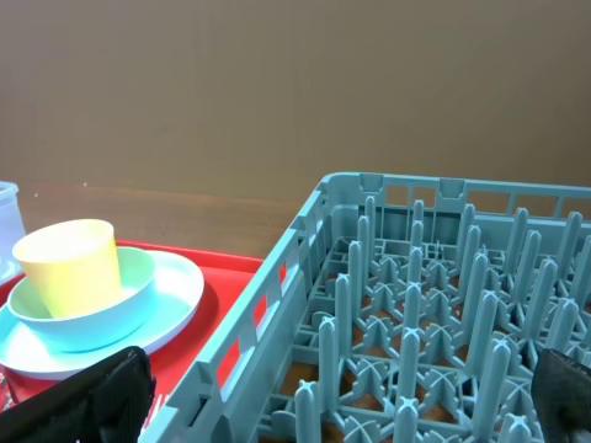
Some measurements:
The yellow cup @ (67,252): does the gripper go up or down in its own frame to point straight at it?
Move down.
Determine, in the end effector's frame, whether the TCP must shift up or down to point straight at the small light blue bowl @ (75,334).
Move the gripper down.
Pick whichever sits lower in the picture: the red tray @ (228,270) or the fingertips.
In the picture, the fingertips appear lower than the red tray @ (228,270).
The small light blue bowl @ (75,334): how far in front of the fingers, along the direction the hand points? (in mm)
178 millimetres.
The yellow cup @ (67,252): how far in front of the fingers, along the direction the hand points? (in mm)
213 millimetres.
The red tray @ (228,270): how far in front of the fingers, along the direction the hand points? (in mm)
330 millimetres.
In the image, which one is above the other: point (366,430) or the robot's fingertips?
The robot's fingertips appear above point (366,430) in the image.
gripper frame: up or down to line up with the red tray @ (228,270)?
Go down.
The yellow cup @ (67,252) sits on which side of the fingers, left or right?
Left, as far as I can tell.
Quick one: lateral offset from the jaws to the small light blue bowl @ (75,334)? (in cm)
Something like 21.4 centimetres left.
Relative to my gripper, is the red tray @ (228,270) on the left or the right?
Left, I think.
